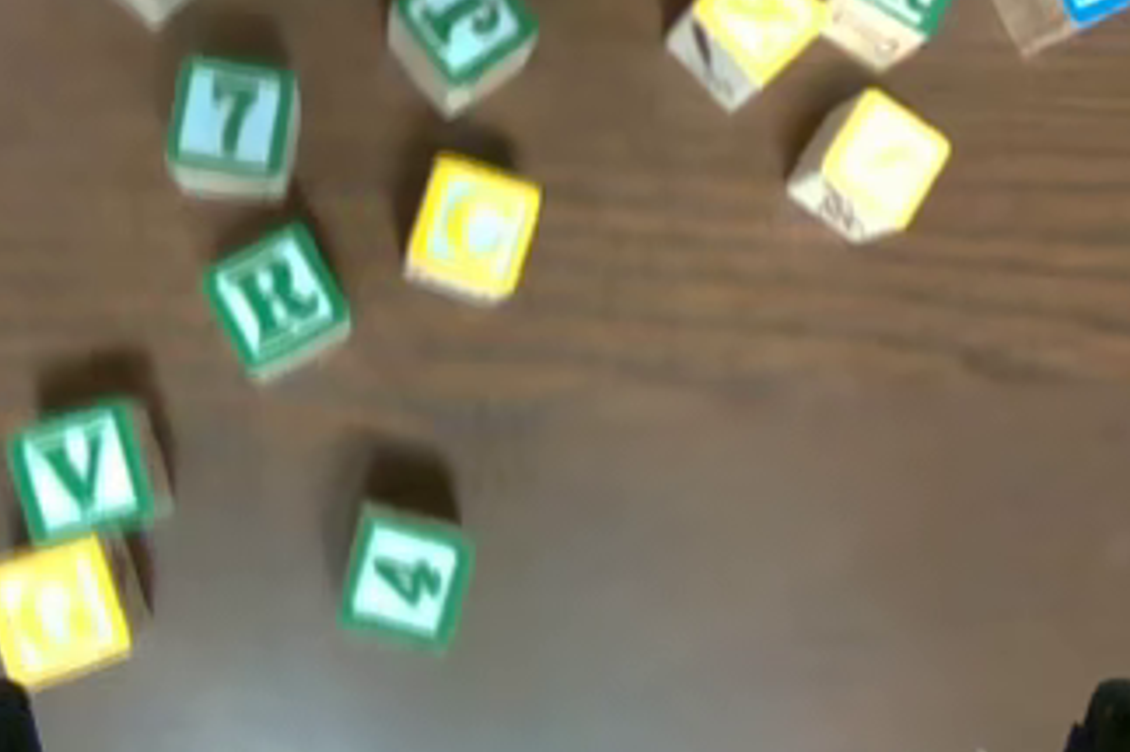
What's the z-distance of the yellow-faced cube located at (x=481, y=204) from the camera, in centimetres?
In camera coordinates, the yellow-faced cube located at (x=481, y=204) has a depth of 30.4 centimetres.

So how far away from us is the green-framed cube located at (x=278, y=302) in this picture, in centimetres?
The green-framed cube located at (x=278, y=302) sits 29.4 centimetres from the camera.

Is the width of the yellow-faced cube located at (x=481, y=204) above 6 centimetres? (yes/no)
no

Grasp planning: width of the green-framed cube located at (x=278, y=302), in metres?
A gripper closing on the green-framed cube located at (x=278, y=302) needs an opening of about 0.030 metres.

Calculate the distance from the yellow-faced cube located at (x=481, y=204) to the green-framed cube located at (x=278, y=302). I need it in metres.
The distance from the yellow-faced cube located at (x=481, y=204) to the green-framed cube located at (x=278, y=302) is 0.059 metres.

